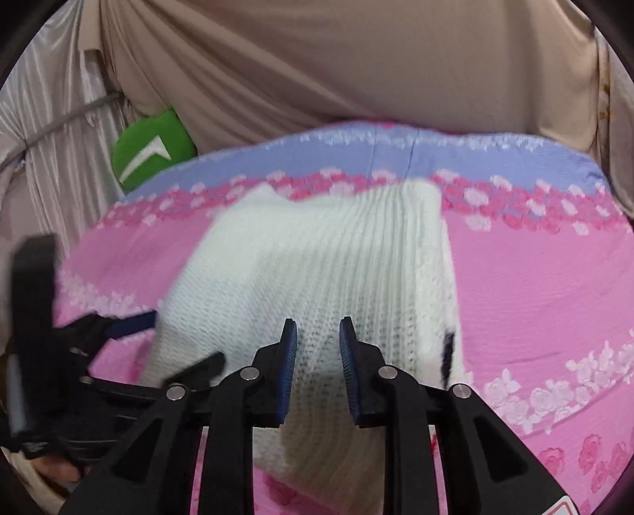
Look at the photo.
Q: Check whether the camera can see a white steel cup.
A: no
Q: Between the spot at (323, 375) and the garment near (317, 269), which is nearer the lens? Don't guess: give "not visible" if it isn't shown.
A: the spot at (323, 375)
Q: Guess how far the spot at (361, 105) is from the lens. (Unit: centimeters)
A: ~46.6 cm
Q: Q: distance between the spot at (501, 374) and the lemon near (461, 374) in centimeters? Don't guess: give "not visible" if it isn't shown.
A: not visible
